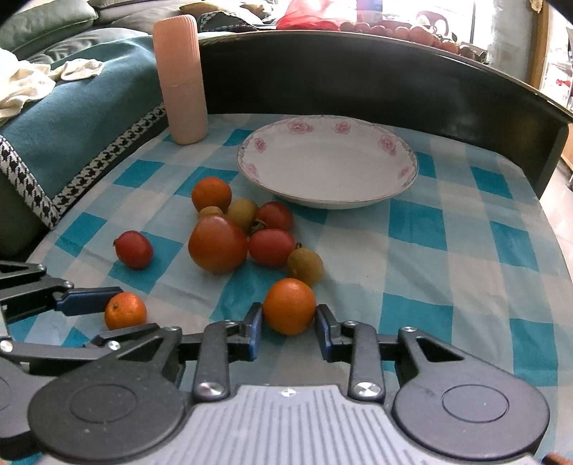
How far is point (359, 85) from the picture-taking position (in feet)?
1.010

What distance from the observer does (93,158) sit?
271 mm

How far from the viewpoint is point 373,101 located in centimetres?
31.9

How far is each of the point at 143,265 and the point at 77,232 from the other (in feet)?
0.414

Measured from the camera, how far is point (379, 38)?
0.241 metres

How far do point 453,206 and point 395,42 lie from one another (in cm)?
21.7

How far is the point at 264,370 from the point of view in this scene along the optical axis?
0.146m

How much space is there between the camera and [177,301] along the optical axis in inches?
7.06

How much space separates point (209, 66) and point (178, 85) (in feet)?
0.387

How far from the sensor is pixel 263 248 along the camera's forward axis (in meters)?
0.187

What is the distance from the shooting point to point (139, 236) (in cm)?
19.4

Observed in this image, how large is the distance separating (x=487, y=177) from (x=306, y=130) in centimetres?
24.5

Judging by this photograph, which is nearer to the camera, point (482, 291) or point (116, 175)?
point (482, 291)

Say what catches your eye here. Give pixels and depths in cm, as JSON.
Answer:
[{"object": "large tomato", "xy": [217, 244], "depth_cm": 17.5}, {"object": "checked tabletop", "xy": [448, 272], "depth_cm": 18.3}, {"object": "pink tumbler", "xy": [181, 79], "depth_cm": 26.6}, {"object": "flowered plate", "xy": [328, 163], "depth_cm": 27.6}, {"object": "orange", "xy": [289, 306], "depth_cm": 13.1}, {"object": "lone red tomato", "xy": [133, 249], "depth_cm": 18.7}]

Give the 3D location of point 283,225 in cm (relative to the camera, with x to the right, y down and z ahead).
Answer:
(-0.3, -1.8, 20.6)

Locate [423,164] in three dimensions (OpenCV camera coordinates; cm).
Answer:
(16.6, -10.4, 28.6)

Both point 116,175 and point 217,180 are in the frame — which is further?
point 116,175

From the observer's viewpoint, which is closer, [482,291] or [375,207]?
[482,291]
